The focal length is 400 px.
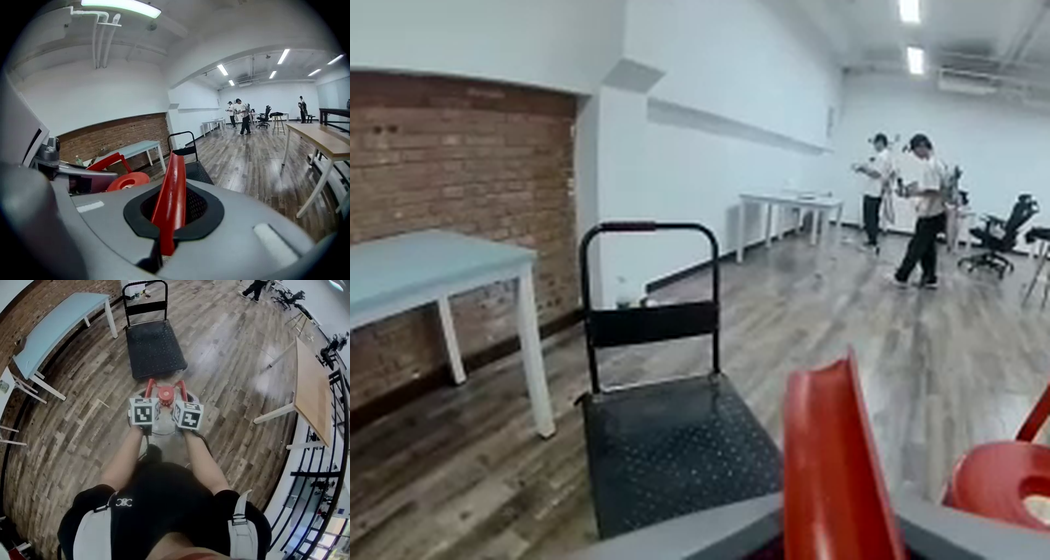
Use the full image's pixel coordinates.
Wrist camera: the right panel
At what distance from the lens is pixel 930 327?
94.68 inches

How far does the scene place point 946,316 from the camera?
2.605 meters

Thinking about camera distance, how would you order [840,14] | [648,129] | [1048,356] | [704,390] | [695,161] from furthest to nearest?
[840,14] > [695,161] > [648,129] > [1048,356] > [704,390]

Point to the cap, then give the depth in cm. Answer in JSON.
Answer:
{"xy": [1038, 489], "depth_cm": 8.2}

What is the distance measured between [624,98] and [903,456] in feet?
7.667

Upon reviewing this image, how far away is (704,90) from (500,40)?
177.0 centimetres

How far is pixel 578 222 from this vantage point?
7.893 ft

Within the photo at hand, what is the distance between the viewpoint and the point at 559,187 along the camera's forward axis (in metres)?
2.262

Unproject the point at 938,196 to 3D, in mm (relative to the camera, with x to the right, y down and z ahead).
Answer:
(2114, -807, 3102)

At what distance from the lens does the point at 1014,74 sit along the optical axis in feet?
14.105

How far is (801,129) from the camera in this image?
499.5cm

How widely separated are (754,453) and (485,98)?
189.9 centimetres

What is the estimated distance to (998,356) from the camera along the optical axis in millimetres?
1940

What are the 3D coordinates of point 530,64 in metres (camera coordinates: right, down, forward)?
(-0.835, -0.991, 1.774)

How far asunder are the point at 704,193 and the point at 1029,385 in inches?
114.00

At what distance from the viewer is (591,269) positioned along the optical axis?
244.3 cm

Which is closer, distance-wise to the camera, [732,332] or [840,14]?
[732,332]

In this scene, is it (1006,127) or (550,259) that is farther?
(1006,127)
